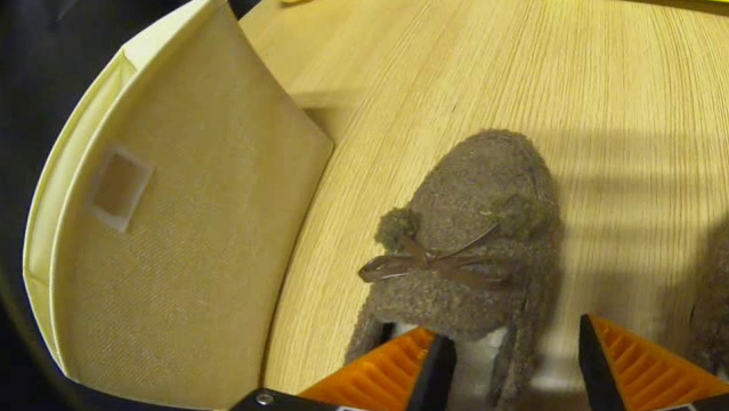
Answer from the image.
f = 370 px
relative depth point <245, 387> wrt point <618, 319> (centimeters): 8
point <503, 114> to point <618, 319> straight line (centimeters): 19
distance camera to the table seen at <663, 88> (centimeters): 20
camera range to point <645, 295> (centimeters): 16
sensor-to-point <264, 105> distance (centimeters): 24
depth at point <320, 179> (centimeters): 31
